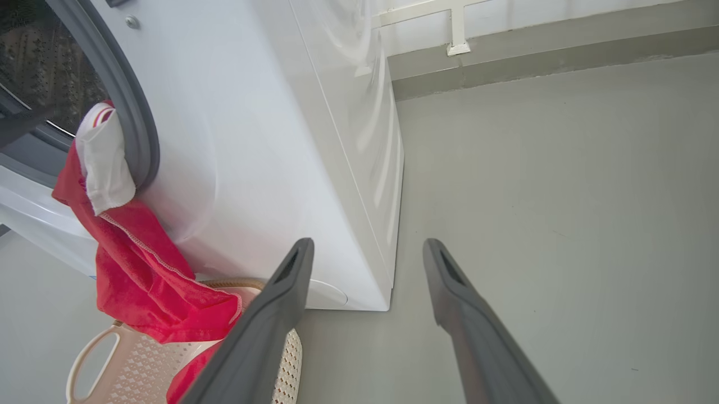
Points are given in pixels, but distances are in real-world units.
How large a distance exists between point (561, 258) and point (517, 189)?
0.165 m

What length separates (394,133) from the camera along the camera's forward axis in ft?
1.854

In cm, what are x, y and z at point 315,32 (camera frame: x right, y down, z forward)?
(-3.6, -14.0, 22.2)

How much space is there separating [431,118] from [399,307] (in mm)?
579

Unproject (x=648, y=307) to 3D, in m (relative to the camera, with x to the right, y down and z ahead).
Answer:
(0.377, 0.137, 0.341)

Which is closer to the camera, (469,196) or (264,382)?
(264,382)

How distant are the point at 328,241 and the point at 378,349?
20.9cm

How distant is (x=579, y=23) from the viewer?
2.763ft

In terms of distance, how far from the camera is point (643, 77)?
26.68 inches

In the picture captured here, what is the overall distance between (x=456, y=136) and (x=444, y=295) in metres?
0.708

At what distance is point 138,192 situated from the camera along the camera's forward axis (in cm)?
31.4

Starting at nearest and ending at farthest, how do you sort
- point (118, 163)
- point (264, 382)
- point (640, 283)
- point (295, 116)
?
point (264, 382)
point (295, 116)
point (118, 163)
point (640, 283)

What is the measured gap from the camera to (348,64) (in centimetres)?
30.1

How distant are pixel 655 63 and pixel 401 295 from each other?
95.2 centimetres

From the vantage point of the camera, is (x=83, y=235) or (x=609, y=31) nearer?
(x=83, y=235)

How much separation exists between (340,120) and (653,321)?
0.458m

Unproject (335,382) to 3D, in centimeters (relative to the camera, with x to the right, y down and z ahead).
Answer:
(-3.3, 25.4, 38.5)

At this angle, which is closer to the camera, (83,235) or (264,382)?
(264,382)

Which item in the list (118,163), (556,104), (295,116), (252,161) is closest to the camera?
(295,116)

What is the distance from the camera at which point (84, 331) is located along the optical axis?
23.34 inches

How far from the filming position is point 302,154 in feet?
0.715

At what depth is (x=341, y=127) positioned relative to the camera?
0.879 ft

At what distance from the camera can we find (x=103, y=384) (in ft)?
1.212
